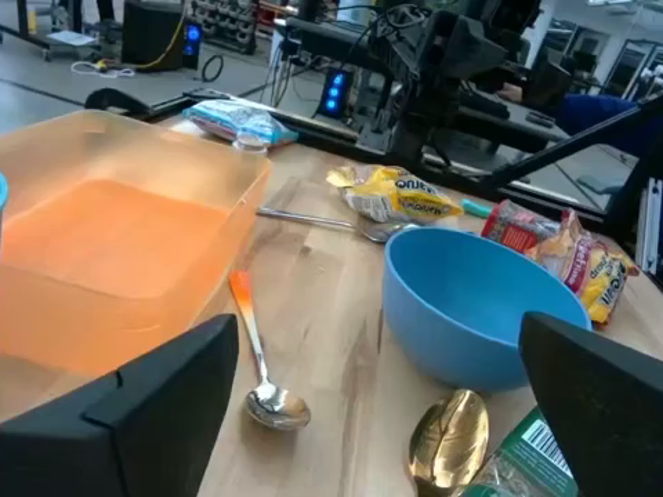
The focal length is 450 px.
[request] How far off are the gripper fingertips from the gold spoon @ (452, 432), in centimeters?
[reply] 16.4 cm.
[request] How far off are the gripper fingertips from the bowl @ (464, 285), in centimeters?
[reply] 29.7 cm.
[request] How far off are the gripper fingertips from the ramen packet @ (384, 192), in centimeters?
[reply] 41.2 cm.
[request] How far off are the gripper fingertips from the small silver spoon @ (276, 407), in centimeters?
[reply] 15.8 cm.
